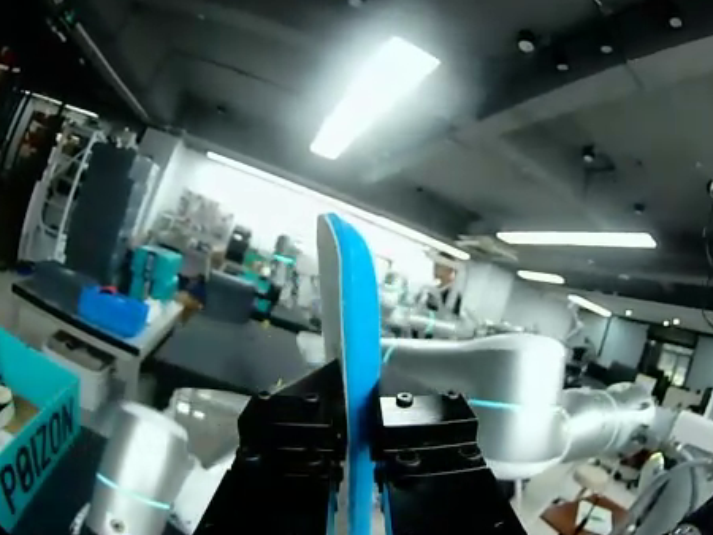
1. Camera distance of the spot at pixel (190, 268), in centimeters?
438.3 cm
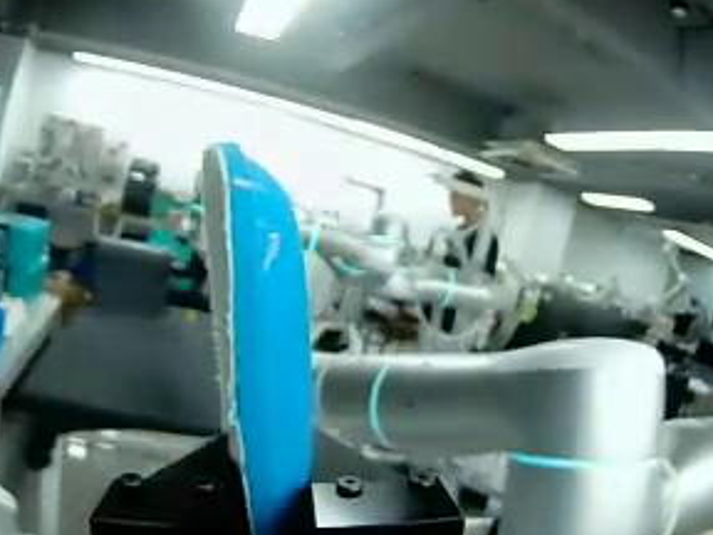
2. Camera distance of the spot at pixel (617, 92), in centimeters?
378.2 cm
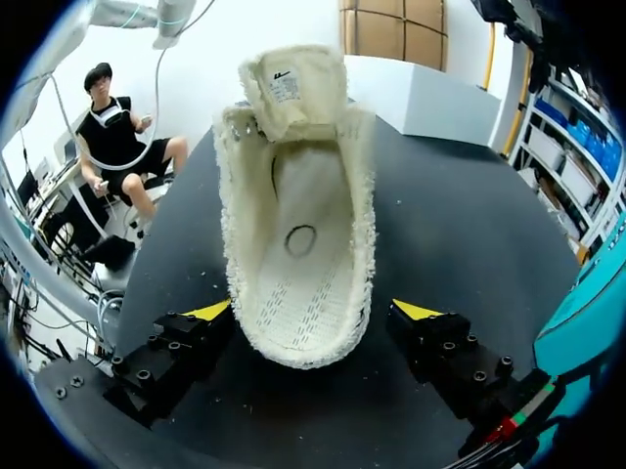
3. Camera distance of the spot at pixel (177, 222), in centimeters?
18.5 cm
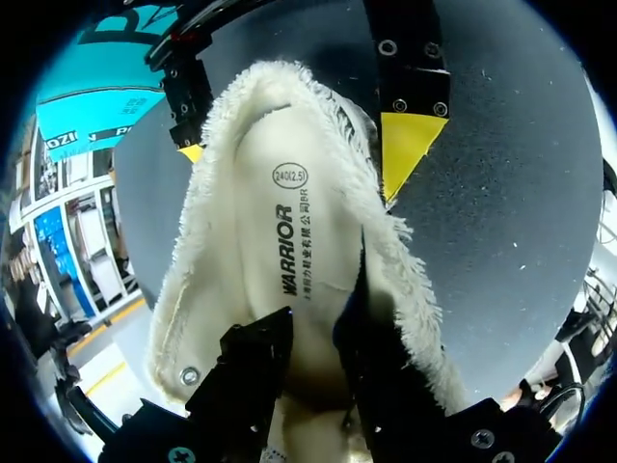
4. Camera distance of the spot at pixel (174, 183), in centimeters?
15.5 cm
